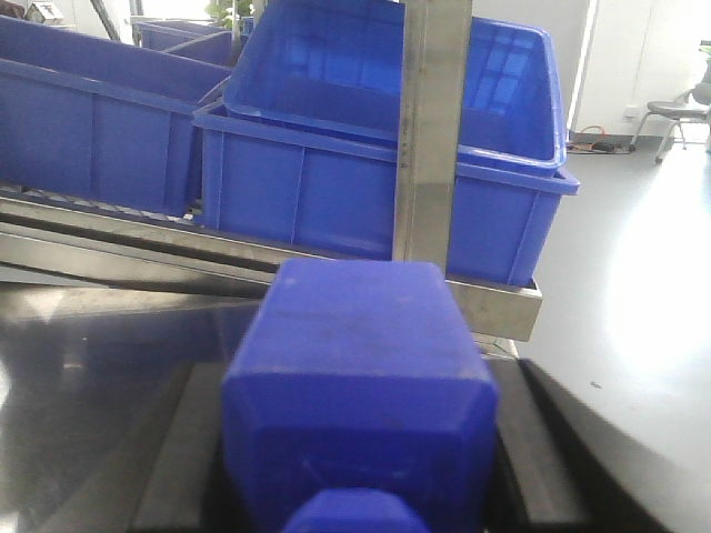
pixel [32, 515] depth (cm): 37.6
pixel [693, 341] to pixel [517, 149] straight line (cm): 154.9
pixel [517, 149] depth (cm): 86.5
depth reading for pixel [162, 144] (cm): 74.7
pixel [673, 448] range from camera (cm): 148.2
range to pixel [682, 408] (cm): 163.7
